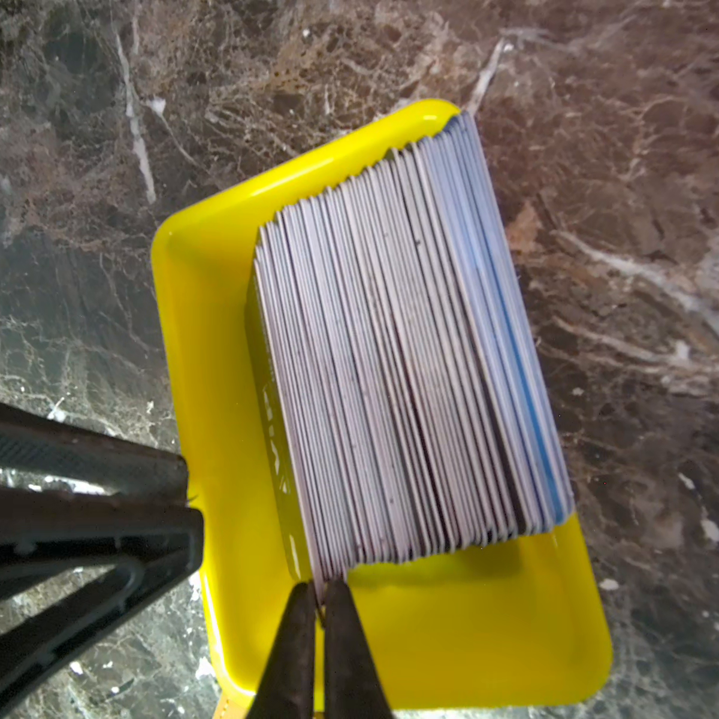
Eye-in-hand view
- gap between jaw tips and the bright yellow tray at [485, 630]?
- around 1.8 inches
